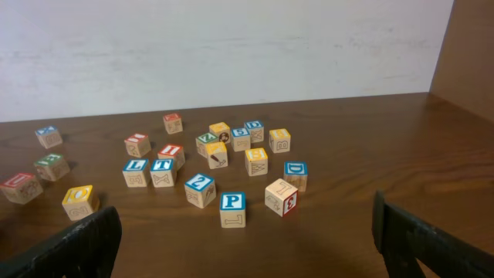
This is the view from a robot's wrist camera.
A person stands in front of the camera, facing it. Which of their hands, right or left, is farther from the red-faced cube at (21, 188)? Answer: left
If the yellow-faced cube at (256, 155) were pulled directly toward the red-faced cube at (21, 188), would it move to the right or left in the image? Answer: left
